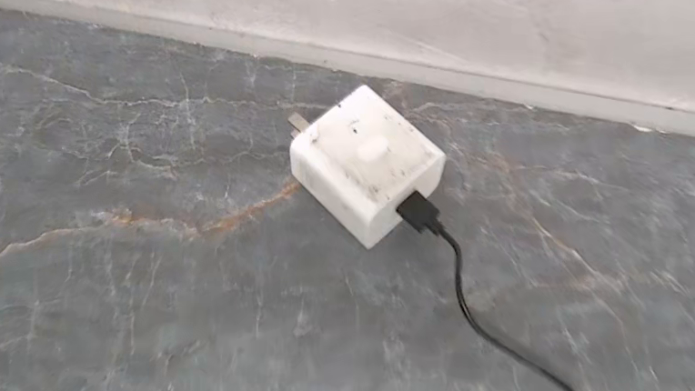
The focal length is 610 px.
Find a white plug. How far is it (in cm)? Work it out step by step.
Position in the image: (362, 157)
Edge pixels: (323, 205), (406, 120)
Apparent size = sqrt((406 - 323)^2 + (205 - 120)^2) = 119 px
Physical size ≈ 5.7 cm
Depth = focal length * physical size / apparent size = 610 * 5.7 / 119 = 29.2 cm
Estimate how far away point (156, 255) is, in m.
0.303
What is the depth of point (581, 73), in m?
0.369
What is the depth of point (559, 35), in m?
0.350
